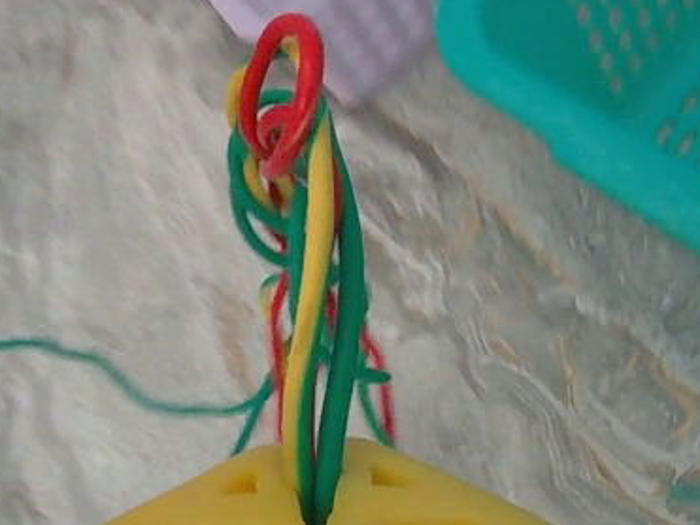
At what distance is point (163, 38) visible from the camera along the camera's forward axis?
40.9 centimetres

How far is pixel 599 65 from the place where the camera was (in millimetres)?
266

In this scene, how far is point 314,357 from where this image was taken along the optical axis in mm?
83

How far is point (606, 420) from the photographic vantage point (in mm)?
268

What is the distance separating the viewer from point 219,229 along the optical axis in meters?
0.35

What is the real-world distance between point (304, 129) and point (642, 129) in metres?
0.23

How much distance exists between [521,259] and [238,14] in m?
0.15

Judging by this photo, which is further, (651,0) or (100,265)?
(100,265)

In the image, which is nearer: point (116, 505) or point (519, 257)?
point (519, 257)

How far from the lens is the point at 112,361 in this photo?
35.8 cm

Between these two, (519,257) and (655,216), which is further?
(519,257)

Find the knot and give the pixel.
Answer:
(282, 110)

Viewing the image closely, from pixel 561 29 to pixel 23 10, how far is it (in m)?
0.38

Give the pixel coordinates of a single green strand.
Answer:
(8, 344)

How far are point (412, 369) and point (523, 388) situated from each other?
0.143 ft

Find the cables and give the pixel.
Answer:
[308, 261]

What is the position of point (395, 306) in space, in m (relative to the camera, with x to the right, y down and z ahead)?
(0.018, 0.018, 0.310)

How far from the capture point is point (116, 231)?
381 millimetres

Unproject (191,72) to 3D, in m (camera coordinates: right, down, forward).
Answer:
(-0.087, -0.104, 0.393)

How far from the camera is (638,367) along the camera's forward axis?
269mm
